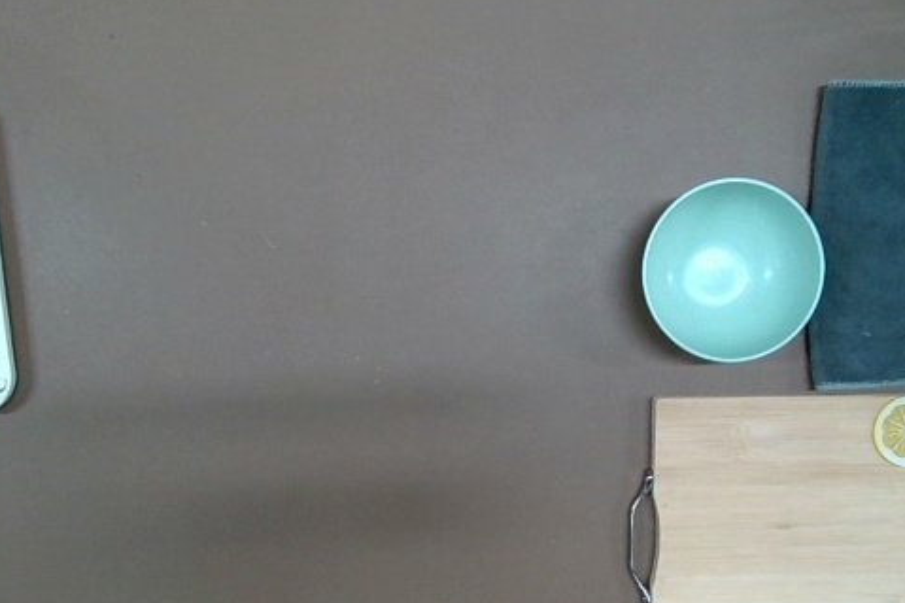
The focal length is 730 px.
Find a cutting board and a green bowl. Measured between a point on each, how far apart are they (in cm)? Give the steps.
Cutting board: pixel (803, 547), depth ≈ 59.7 cm
Green bowl: pixel (732, 263), depth ≈ 57.2 cm
Gap across the image ≈ 23.8 cm
Depth gap = 59.7 - 57.2 = 2.5 cm
Total distance = √(gap across the image² + depth gap²) = √(23.8² + 2.5²) = 23.9 cm
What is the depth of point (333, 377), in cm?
59.8
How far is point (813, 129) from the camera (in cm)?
57.0
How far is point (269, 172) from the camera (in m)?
0.581
